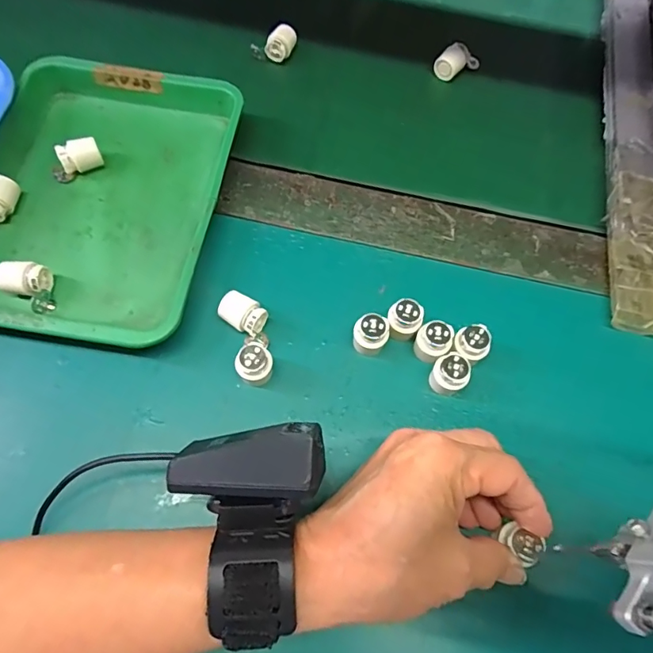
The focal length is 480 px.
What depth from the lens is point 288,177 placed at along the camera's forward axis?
36.4 centimetres

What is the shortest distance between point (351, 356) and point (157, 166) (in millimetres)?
202

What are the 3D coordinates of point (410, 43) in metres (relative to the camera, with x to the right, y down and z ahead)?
(0.087, -0.292, 0.500)

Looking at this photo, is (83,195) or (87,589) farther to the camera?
(83,195)

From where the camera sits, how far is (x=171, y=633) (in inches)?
7.53

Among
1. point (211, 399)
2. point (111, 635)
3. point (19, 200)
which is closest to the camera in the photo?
point (111, 635)

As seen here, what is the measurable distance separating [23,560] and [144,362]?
125 millimetres

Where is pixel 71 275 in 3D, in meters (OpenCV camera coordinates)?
(-0.169, -0.034, 0.320)

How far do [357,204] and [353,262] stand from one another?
0.160 ft

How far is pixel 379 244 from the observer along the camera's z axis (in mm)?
343

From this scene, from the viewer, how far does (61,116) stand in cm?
37.4

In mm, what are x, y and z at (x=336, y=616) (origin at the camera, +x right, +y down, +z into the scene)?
(4, 117, 196)

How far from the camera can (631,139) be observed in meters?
0.38

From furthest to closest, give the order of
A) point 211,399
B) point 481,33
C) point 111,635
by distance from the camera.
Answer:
point 481,33 → point 211,399 → point 111,635

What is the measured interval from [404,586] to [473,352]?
0.14 m

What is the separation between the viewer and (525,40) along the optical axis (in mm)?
477

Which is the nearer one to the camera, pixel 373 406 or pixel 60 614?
pixel 60 614

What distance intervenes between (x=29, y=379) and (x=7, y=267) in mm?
71

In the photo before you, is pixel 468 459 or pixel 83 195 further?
pixel 83 195

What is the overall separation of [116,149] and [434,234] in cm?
24.5

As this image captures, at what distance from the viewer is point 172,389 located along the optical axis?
295 mm

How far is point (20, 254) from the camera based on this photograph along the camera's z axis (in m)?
0.33

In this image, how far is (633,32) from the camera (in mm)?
429
